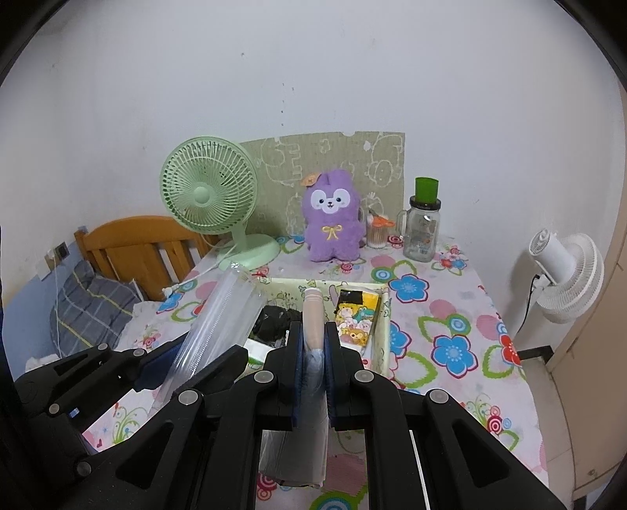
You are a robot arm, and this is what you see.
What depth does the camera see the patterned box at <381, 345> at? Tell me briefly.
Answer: Maybe 24.3 cm.
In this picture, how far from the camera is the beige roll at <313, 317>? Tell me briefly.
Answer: Approximately 11.6 cm.
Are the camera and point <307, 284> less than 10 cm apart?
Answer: No
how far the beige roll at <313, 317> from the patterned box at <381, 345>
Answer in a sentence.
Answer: That's roughly 15.9 cm.
